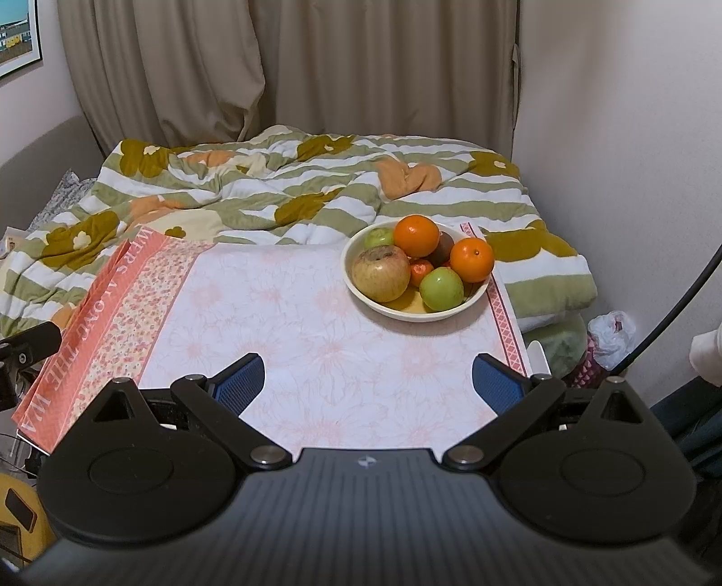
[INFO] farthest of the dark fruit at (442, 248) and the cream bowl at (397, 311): The dark fruit.
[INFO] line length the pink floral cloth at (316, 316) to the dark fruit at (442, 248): 7.6 in.
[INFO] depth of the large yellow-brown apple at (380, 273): 15.4 in.
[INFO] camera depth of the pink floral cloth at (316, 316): 16.7 in.
